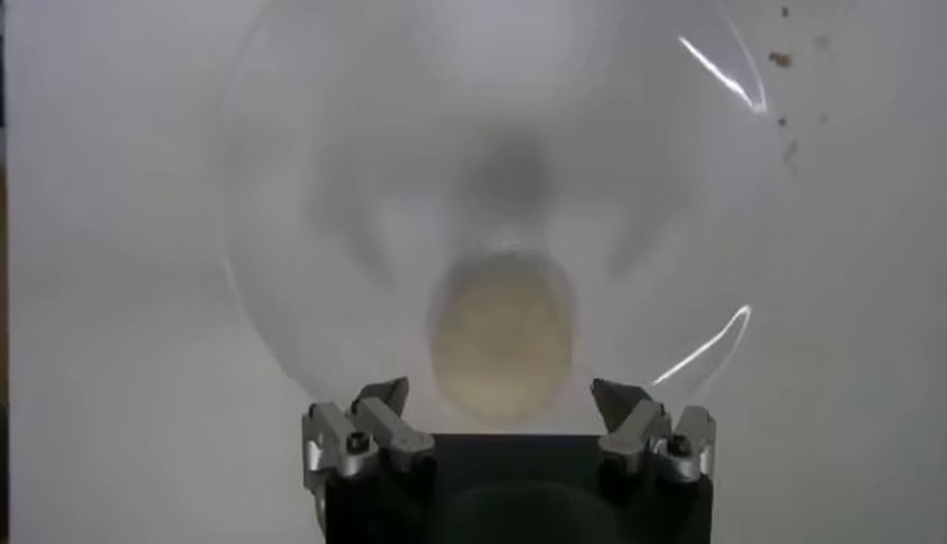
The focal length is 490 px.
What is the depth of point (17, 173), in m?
0.260
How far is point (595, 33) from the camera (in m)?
0.276
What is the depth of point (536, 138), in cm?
28.4
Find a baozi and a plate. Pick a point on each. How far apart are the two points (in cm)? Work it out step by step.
Baozi: pixel (500, 336), depth ≈ 28.3 cm
Plate: pixel (326, 222), depth ≈ 27.0 cm
Gap in the image plane ≈ 11.7 cm
Depth gap = 28.3 − 27.0 = 1.3 cm
Straight-line distance = √(gap in the image plane² + depth gap²) = √(11.7² + 1.3²) = 11.8 cm
